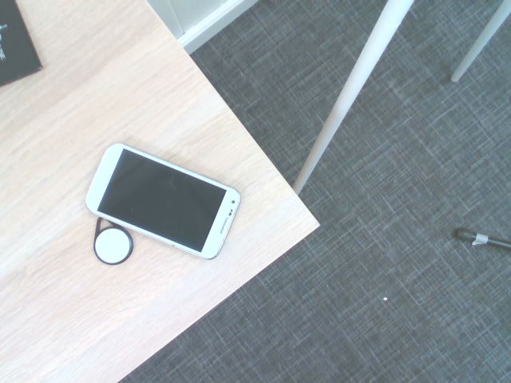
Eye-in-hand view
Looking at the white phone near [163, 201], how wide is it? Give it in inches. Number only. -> 2.7
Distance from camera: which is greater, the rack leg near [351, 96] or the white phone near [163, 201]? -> rack leg
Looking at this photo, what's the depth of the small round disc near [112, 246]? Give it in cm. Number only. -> 44.2
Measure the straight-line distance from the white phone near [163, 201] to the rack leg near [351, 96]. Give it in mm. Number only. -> 260
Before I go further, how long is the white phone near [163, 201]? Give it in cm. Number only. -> 13.2
